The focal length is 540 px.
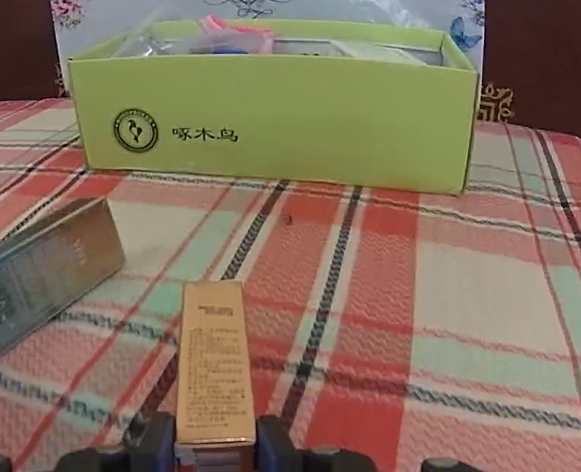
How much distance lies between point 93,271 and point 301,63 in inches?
6.93

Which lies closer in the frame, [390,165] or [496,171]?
[390,165]

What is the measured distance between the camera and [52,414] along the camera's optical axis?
177 millimetres

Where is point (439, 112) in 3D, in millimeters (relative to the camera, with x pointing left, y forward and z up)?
(-94, 324, 77)

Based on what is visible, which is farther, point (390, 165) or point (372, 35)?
point (372, 35)

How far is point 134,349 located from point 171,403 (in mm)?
35

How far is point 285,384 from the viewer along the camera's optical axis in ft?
0.657

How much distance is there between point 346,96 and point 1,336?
239 mm

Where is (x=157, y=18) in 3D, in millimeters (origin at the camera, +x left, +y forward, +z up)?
(136, 543, 239)

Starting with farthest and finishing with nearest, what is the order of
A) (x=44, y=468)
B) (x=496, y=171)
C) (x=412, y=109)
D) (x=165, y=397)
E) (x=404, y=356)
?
1. (x=496, y=171)
2. (x=412, y=109)
3. (x=404, y=356)
4. (x=165, y=397)
5. (x=44, y=468)

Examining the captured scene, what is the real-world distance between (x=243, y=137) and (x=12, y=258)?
0.187 meters

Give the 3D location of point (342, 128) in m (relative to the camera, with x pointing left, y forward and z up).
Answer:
(-0.034, 0.340, 0.069)

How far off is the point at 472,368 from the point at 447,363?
1.1cm

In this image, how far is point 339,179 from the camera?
0.359 meters

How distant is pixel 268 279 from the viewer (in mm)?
263

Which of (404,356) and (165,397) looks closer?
(165,397)

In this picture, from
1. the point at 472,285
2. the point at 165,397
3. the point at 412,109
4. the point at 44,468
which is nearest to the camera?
the point at 44,468

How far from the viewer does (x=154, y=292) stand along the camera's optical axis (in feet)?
0.817

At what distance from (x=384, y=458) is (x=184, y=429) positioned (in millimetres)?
83

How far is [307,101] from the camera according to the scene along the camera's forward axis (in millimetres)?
334

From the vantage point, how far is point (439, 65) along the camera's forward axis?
1.473 ft

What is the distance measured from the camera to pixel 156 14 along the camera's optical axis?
21.33 inches

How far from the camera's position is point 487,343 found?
0.226 meters
